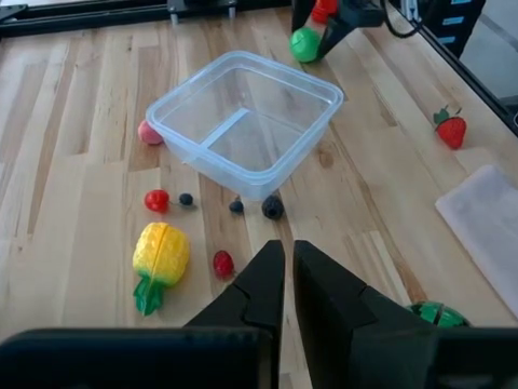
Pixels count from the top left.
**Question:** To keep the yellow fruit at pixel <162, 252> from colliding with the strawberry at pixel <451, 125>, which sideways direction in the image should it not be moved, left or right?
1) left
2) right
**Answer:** 2)

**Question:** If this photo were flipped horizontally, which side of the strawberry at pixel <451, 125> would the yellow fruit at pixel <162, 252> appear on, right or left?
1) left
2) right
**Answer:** 2)

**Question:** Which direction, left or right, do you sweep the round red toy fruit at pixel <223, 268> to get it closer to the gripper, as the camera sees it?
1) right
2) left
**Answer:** 1)

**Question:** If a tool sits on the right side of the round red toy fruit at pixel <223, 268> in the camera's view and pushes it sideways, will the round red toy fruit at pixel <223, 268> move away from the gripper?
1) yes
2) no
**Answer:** 1)

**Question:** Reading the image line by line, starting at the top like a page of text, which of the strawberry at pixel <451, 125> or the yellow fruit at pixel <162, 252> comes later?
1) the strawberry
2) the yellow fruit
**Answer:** 2)

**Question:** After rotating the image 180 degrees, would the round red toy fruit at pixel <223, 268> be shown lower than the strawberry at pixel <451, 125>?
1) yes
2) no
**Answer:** 2)

